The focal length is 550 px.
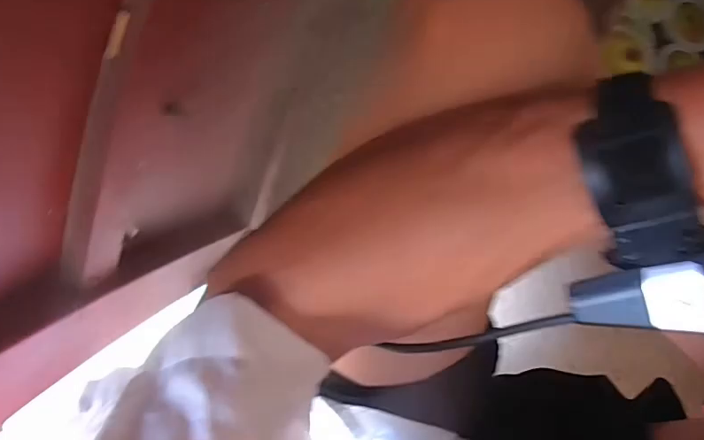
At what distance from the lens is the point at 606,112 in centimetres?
15.8

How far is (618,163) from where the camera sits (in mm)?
155

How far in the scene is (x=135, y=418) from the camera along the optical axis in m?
0.18

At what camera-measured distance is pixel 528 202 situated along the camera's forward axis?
180mm

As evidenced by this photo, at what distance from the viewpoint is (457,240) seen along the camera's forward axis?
18.9 cm

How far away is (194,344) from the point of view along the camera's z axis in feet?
0.67

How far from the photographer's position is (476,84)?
0.727 feet

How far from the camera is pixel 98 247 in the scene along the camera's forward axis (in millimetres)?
384

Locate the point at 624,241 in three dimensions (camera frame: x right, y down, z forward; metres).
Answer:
(0.094, 0.004, 0.173)

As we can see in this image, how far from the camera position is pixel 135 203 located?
0.42m
